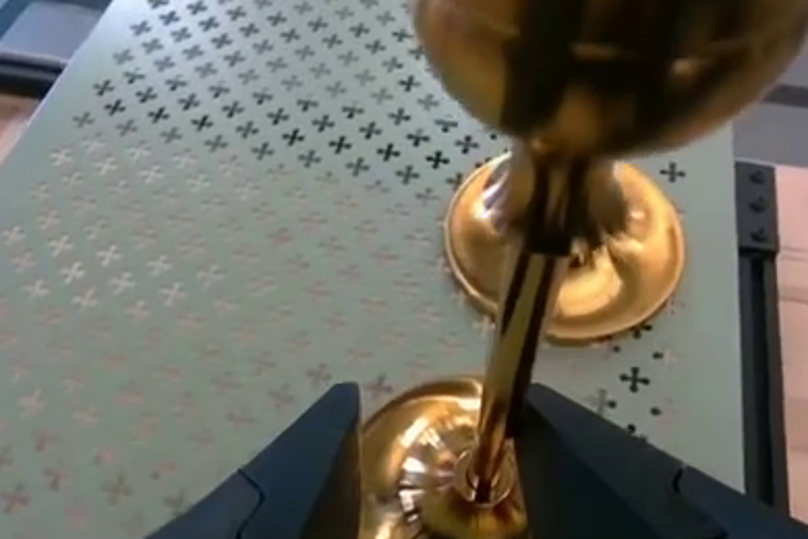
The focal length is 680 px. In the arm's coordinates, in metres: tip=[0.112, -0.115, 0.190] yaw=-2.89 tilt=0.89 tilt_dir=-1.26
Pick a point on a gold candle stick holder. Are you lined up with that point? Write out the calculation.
Gold candle stick holder: at (606, 40)
Going straight down, the gripper lands at: (449, 511)
Gap right in the image ≈ 0.012 m
Gap up in the image ≈ 0.007 m
Image right, in the arm's axes = (cos(yaw), sin(yaw)) = (cos(-2.89), sin(-2.89)) = (-0.969, -0.249)
Image up, in the arm's axes = (-sin(yaw), cos(yaw)) = (0.249, -0.969)
Move = gap right × image right + gap up × image up = 0.012 × (-0.969, -0.249) + 0.007 × (0.249, -0.969) = (-0.010, -0.010) m
Target = tip + move = (0.112, -0.115) + (-0.010, -0.010) = (0.102, -0.125) m
Distance to move = √((-0.010)² + (-0.010)²) = 0.014 m
Lined up (within 0.02 m)? 0.014 < 0.02, so yes
